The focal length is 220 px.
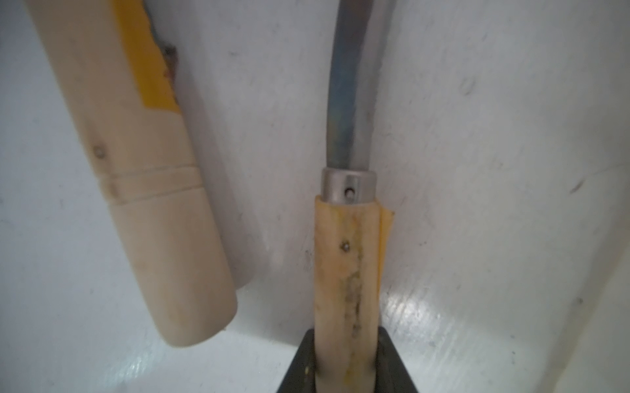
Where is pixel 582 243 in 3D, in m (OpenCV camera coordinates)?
(0.092, 0.011, 0.081)

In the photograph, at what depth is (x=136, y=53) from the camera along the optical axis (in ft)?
0.187

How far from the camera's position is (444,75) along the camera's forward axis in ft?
0.223

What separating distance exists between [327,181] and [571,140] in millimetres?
81

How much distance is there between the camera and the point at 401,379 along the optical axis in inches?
2.55

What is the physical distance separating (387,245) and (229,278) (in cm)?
5.7

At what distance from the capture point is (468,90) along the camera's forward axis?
0.069m

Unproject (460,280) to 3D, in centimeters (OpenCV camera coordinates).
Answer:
(5.0, 2.6, 8.6)

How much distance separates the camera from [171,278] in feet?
0.212

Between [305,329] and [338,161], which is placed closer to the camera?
[338,161]

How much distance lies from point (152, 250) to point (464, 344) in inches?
4.70

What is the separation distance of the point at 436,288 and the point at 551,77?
2.96 inches

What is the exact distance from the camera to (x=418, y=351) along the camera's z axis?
0.314 feet

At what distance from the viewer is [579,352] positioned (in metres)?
0.093

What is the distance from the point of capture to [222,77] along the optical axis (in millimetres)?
68

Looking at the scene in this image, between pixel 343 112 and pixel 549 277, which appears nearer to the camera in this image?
pixel 343 112

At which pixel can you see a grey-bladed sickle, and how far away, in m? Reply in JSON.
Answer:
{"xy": [346, 265], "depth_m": 0.067}
